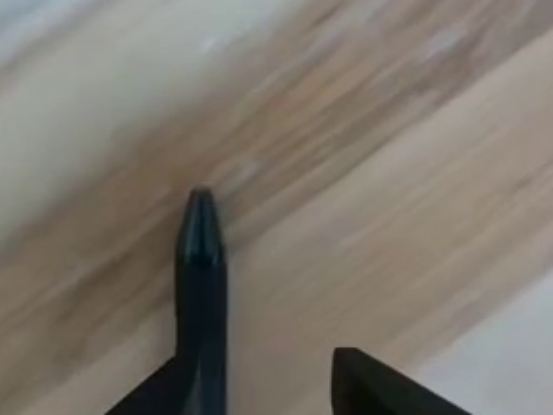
Between point (x=199, y=138) and the dark pen at pixel (x=201, y=332), what's the distance?
1.4 in
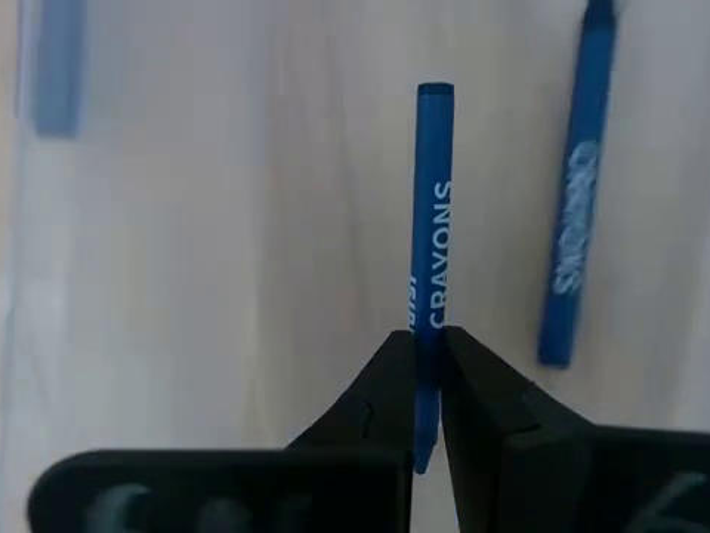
Between the blue crayon at pixel (x=426, y=208) and point (x=358, y=94), what's the distance?
2.0 in
